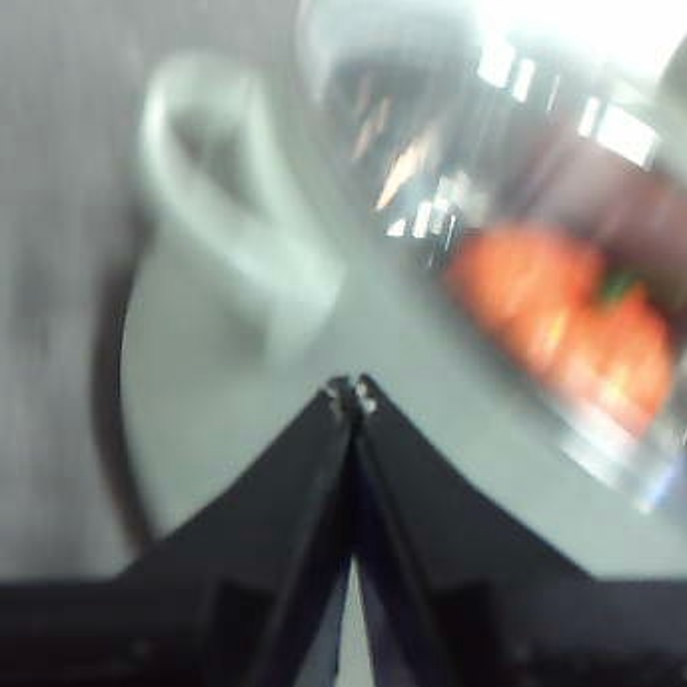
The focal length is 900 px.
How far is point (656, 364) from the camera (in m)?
0.297
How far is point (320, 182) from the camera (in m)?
0.209
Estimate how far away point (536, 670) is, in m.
0.051
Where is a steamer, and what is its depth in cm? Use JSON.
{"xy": [238, 404], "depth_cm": 22.7}
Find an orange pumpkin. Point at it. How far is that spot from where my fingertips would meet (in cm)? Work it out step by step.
Where the fingertips would meet: pixel (349, 406), depth ≈ 13.3 cm
Orange pumpkin: pixel (566, 318), depth ≈ 28.8 cm
Ahead = object depth - fingertip depth = 28.8 - 13.3 = 15.5 cm
Right of the fingertips ≈ 6.9 cm
Down from the fingertips ≈ 0.4 cm
Total distance = √(ahead² + right² + down²) = √(15.5² + 6.9² + 0.4²) = 17.0 cm
